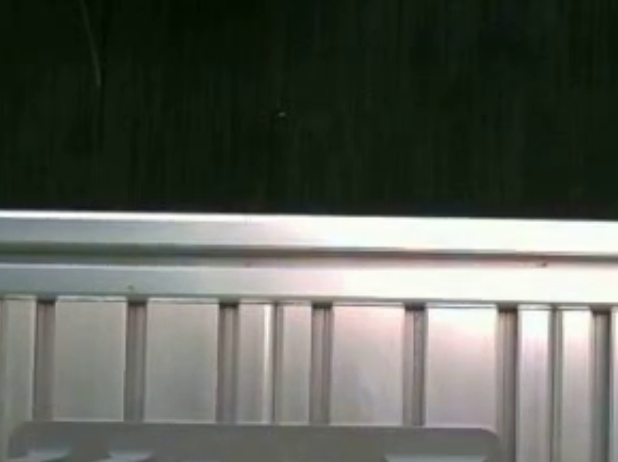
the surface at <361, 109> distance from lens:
1.169 m
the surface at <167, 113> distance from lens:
1.207 m
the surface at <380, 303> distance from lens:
0.356 m
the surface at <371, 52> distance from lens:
1.180 m
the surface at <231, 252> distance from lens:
0.367 m
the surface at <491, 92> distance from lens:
1.149 m
